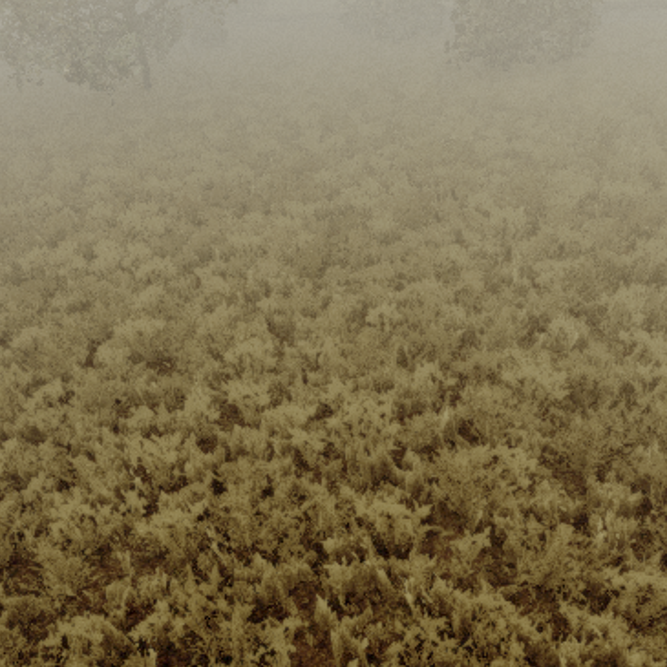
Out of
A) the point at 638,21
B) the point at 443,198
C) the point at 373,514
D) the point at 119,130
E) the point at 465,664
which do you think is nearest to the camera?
the point at 465,664

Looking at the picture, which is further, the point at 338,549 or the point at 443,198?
the point at 443,198

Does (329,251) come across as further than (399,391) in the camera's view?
Yes

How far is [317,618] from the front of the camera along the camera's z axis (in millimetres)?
4493

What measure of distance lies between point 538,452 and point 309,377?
2.69m

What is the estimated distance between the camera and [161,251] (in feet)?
34.2

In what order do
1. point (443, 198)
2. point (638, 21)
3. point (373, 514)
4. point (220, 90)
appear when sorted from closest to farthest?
point (373, 514) < point (443, 198) < point (220, 90) < point (638, 21)

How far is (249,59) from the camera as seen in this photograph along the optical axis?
2880 cm

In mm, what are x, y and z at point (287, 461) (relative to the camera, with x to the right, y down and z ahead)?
(-474, 1296, 5770)

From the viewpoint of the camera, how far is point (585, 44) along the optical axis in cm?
2259

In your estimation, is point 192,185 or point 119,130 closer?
point 192,185

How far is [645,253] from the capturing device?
9345 mm

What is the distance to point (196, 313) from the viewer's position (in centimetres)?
830

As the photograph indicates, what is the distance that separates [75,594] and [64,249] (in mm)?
7332

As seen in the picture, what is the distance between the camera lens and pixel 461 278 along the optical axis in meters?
8.39

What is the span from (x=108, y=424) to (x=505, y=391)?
14.8 feet

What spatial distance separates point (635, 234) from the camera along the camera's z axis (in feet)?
31.9

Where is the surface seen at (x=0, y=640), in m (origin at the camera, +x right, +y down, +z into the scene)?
(-2.66, 2.45, 4.33)

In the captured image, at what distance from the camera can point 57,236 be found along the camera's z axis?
11.6 m

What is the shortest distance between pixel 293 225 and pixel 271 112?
9243 mm

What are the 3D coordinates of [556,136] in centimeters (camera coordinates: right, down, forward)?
(503, -445, 1412)

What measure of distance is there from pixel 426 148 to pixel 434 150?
0.60ft

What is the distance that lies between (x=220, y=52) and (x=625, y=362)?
3212 cm
